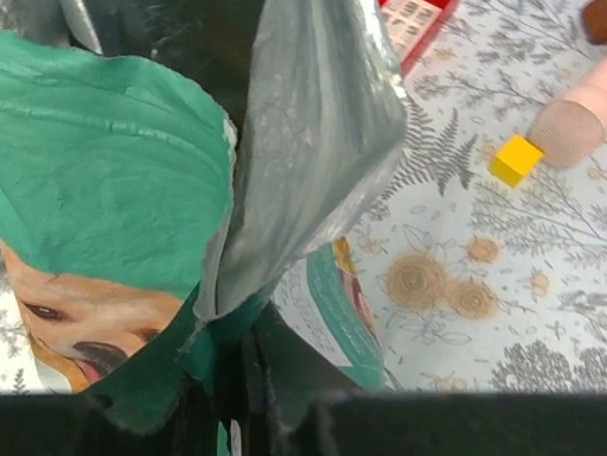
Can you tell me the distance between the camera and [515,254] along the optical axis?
1.534 feet

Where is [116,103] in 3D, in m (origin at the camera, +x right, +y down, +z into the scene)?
(-0.039, -0.026, 0.121)

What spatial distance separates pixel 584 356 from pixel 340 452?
45.8cm

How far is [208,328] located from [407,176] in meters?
0.405

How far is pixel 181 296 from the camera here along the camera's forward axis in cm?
15.1

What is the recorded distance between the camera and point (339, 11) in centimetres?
10.4

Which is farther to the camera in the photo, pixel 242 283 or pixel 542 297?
pixel 542 297

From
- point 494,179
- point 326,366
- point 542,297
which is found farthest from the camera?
point 494,179

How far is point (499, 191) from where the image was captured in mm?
484

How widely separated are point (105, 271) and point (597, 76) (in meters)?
0.439

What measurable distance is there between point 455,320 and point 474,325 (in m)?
0.013

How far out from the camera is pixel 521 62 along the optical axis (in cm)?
52.1

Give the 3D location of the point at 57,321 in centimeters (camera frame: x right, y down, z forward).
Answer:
(-7.3, 2.8, 17.3)

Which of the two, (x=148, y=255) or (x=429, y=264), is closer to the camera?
(x=148, y=255)

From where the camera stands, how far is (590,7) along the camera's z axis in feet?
1.683

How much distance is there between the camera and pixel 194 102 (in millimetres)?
118

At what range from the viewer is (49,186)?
132mm

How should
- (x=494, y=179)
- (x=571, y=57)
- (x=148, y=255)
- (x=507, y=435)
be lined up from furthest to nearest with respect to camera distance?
(x=571, y=57), (x=494, y=179), (x=148, y=255), (x=507, y=435)

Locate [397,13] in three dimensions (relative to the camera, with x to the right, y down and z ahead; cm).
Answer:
(8.1, -18.9, 53.8)

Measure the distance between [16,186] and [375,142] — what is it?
84mm

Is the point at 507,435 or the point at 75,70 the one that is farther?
the point at 75,70

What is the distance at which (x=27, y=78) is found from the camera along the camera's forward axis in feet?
0.381

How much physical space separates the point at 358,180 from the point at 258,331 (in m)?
0.031
